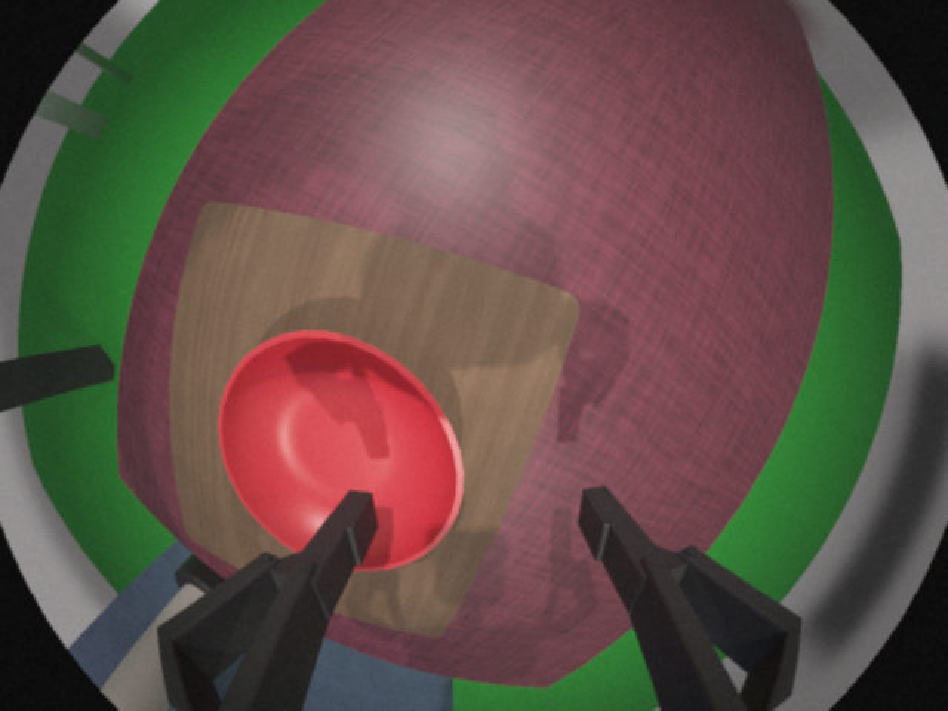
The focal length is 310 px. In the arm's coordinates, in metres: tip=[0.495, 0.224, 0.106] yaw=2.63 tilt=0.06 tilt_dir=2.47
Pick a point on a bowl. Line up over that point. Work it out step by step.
Bowl: pixel (338, 440)
Going straight down, the gripper lands at: (472, 466)
Offset right in the picture ~ -0.079 m
Offset up in the picture ~ 0.019 m
Picture right, in the arm's axes = (cos(yaw), sin(yaw)) = (cos(2.63), sin(2.63)) = (-0.872, 0.490)
Picture up, in the arm's axes = (-sin(yaw), cos(yaw)) = (-0.490, -0.872)
Move = offset right * picture right + offset up * picture up = -0.079 * (-0.872, 0.490) + 0.019 * (-0.490, -0.872) = (0.060, -0.055) m
Goal = tip + move = (0.495, 0.224) + (0.060, -0.055) = (0.555, 0.169) m
Distance to move = sqrt(0.060**2 + (-0.055)**2) = 0.081 m
Lined up before the move (within 0.02 m)? 0.081 >= 0.02, so no
